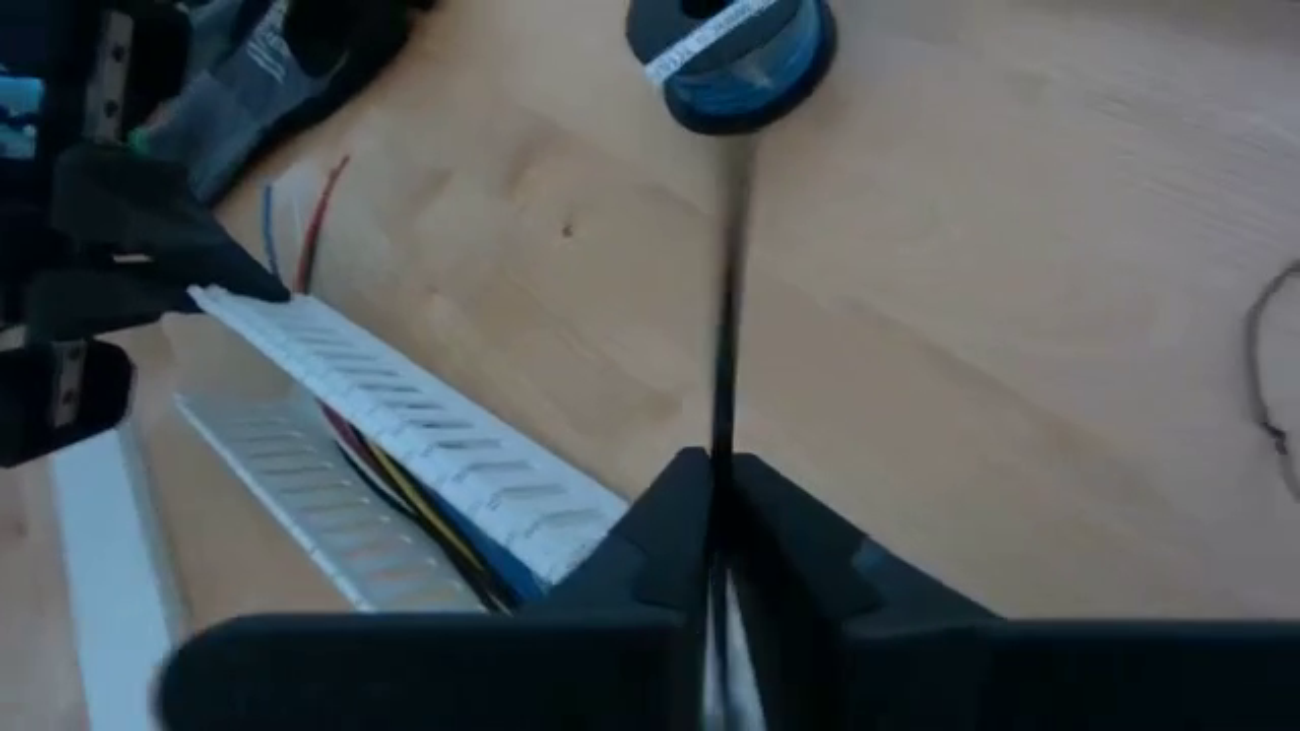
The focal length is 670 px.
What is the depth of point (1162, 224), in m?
0.168
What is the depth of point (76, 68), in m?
0.235
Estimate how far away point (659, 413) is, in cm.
21.5
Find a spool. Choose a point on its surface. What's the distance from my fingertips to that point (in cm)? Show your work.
Where the fingertips would meet: at (722, 483), depth ~ 10.9 cm
Spool: at (738, 57), depth ~ 21.1 cm
Forward = object depth - fingertip depth = 21.1 - 10.9 = 10.2 cm
Right of the fingertips ~ 1.5 cm
Down from the fingertips ~ -11.8 cm
Straight-line distance = sqrt(forward**2 + right**2 + down**2) = sqrt(10.2**2 + 1.5**2 + (-11.8)**2) = 15.7 cm
